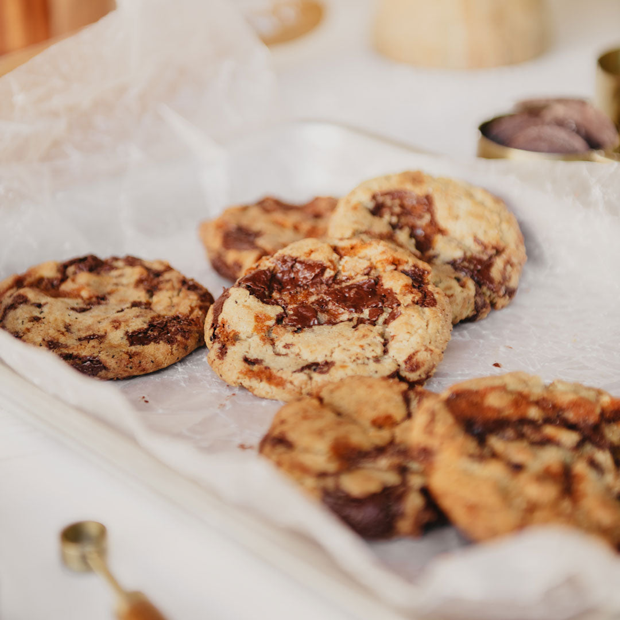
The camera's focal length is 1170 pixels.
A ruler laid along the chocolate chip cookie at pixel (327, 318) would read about 8.3 cm.
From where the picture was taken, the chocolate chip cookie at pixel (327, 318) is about 40.0 cm away.
